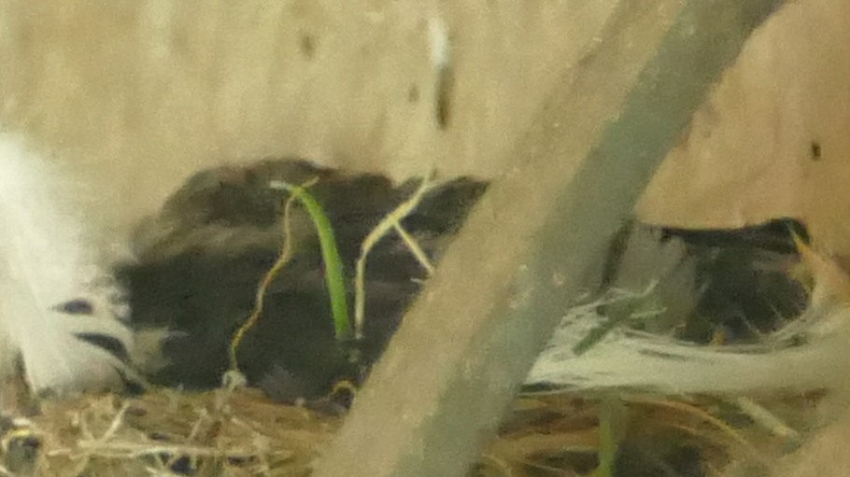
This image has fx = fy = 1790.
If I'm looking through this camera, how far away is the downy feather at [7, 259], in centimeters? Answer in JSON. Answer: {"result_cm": 26.9}
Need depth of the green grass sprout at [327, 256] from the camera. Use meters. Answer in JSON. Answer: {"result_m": 0.274}
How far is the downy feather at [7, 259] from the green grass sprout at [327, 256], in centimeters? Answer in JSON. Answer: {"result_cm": 4.8}
